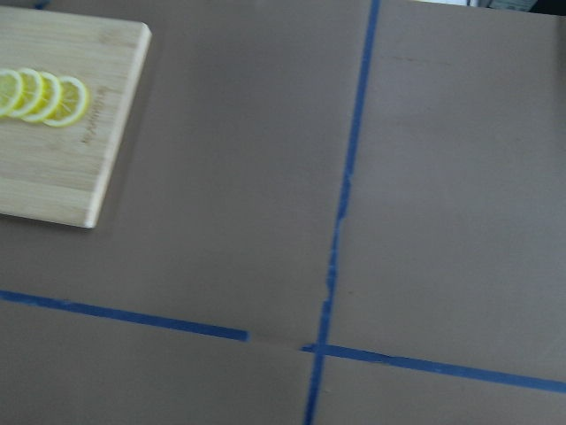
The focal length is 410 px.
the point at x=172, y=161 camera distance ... 44.7cm
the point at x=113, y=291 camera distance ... 41.9cm
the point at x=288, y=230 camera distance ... 42.6cm
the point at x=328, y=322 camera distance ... 40.5cm
